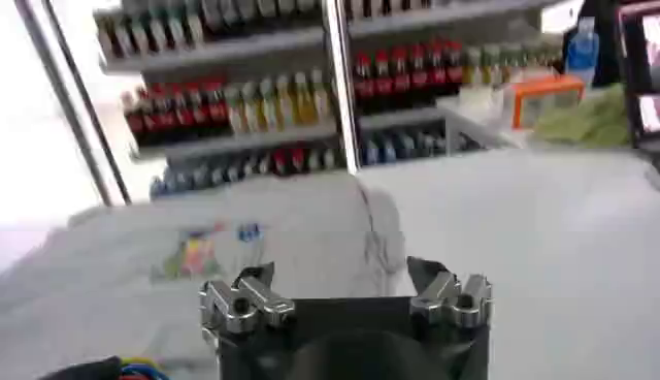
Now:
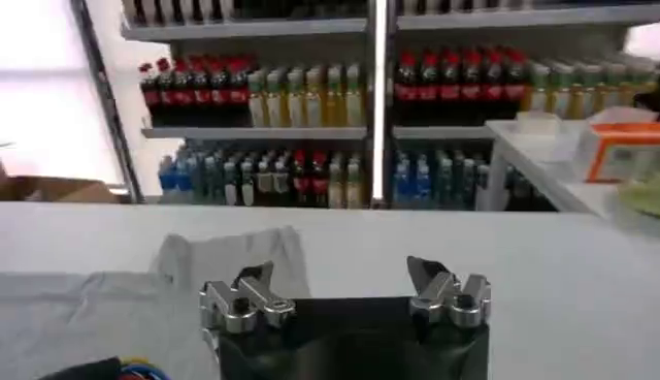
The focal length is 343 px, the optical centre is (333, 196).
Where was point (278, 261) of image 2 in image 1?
[292, 209]
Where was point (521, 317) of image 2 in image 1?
[466, 207]
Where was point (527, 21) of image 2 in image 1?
[458, 14]
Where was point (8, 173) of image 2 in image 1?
out of view
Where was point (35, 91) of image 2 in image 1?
out of view
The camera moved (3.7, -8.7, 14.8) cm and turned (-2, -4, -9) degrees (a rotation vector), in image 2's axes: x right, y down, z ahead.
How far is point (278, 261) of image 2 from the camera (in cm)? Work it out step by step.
Same point in image 1: (292, 209)
Lens distortion: small
Corrected for the turn = (292, 209) rotated by (2, 4, 9) degrees = (315, 192)
Disparity in y = 192 - 261 = -69 px
Pixels from centre = 192 - 196 = -4 px
Depth = (focal length × move down - pixels from centre × move ahead) / disparity = (343 × (-8.7) - (-4) × 14.8) / (-69) = (-2984.1 - (-59.2)) / (-69) = -2924.9 / (-69) = 42.4 cm
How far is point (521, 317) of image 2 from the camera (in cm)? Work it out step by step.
Same point in image 1: (466, 207)
Lens distortion: small
Corrected for the turn = (466, 207) rotated by (2, 4, 9) degrees = (491, 218)
Disparity in y = 218 - 317 = -99 px
Pixels from centre = 218 - 196 = 22 px
Depth = (focal length × move down - pixels from centre × move ahead) / disparity = (343 × (-8.7) - 22 × 14.8) / (-99) = (-2984.1 - 325.6) / (-99) = -3309.7 / (-99) = 33.4 cm
